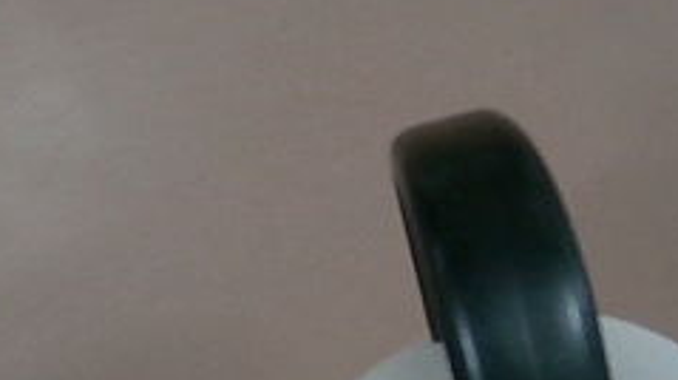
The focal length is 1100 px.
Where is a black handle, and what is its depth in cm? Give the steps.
Position in the image: (497, 265)
Edges: (426, 315), (586, 275)
Span in pixels = √((586 − 426)² + (315 − 275)²) = 165 px
Physical span ≈ 1.7 cm
Distance = focal length × physical span ÷ span in pixels = 1100 × 1.7 ÷ 165 = 11.3 cm
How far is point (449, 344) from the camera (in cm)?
11.3
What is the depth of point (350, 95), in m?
0.440
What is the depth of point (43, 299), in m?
0.464
